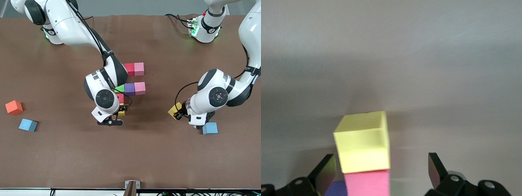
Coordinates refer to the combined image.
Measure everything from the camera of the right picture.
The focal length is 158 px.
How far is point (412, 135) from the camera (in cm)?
26.5
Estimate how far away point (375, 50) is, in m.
0.23
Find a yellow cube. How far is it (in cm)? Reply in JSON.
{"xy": [363, 141], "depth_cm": 19.1}
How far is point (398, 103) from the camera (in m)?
0.25
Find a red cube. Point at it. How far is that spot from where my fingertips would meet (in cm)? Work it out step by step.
Where the fingertips would meet: pixel (382, 156), depth ≈ 16.4 cm
Red cube: pixel (367, 183), depth ≈ 21.7 cm
Ahead = object depth − fingertip depth = 21.7 − 16.4 = 5.3 cm
Right of the fingertips ≈ -2.4 cm
Down from the fingertips ≈ 5.8 cm
Total distance = √(ahead² + right² + down²) = √(5.3² + (-2.4)² + 5.8²) = 8.2 cm
